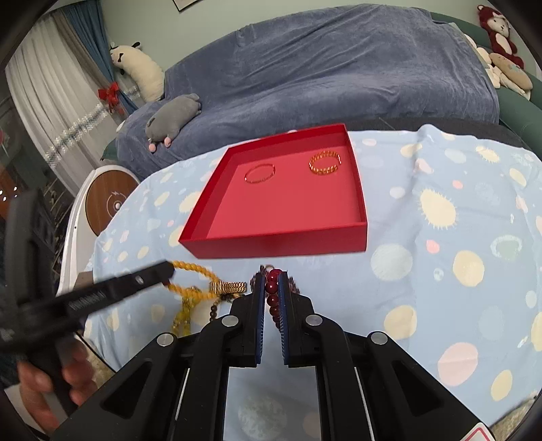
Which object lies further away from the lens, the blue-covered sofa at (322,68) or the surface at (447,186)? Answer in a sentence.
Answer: The blue-covered sofa at (322,68) is further.
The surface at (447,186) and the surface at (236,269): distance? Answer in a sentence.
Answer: That's roughly 33.5cm.
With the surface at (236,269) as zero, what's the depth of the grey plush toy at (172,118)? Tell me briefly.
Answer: About 75.9cm.
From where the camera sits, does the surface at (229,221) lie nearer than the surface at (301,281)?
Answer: No.
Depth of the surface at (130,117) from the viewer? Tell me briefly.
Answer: Maybe 110.4cm.
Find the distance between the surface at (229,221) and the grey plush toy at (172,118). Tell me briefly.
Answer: About 108.2cm, straight-line.
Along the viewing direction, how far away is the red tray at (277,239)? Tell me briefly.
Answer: About 22.9cm.
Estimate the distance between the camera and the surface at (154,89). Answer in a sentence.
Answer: That's 130.4cm.
